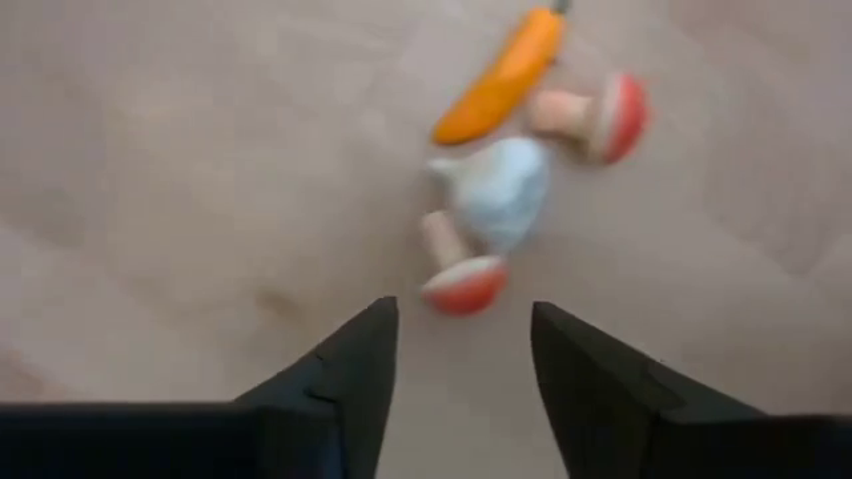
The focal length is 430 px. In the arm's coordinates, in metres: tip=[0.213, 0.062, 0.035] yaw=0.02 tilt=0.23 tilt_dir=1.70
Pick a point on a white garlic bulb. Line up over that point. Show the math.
White garlic bulb: at (499, 193)
Spot straight below the gripper: (462, 289)
Error right in the picture ≈ 0.010 m
Error up in the picture ≈ 0.030 m
Picture right, in the arm's axes = (cos(yaw), sin(yaw)) = (cos(0.02), sin(0.02)) = (1.000, 0.020)
Picture up, in the arm's axes = (-sin(yaw), cos(yaw)) = (-0.020, 1.000)
Move = error right × picture right + error up × picture up = 0.010 × (1.000, 0.020) + 0.030 × (-0.020, 1.000) = (0.009, 0.030) m
Target = tip + move = (0.213, 0.062) + (0.009, 0.030) = (0.222, 0.092) m
Length of the move = √(0.009² + 0.030²) = 0.031 m
Lined up to begin with (within 0.02 m)? 0.031 ≥ 0.02, so no
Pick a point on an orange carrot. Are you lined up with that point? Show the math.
Orange carrot: at (506, 73)
Spot straight below the gripper: (462, 289)
Error right in the picture ≈ 0.013 m
Error up in the picture ≈ 0.068 m
Picture right, in the arm's axes = (cos(yaw), sin(yaw)) = (cos(0.02), sin(0.02)) = (1.000, 0.020)
Picture up, in the arm's axes = (-sin(yaw), cos(yaw)) = (-0.020, 1.000)
Move = error right × picture right + error up × picture up = 0.013 × (1.000, 0.020) + 0.068 × (-0.020, 1.000) = (0.012, 0.068) m
Target = tip + move = (0.213, 0.062) + (0.012, 0.068) = (0.225, 0.130) m
Length of the move = √(0.012² + 0.068²) = 0.069 m
Lined up (within 0.02 m)? 0.069 ≥ 0.02, so no
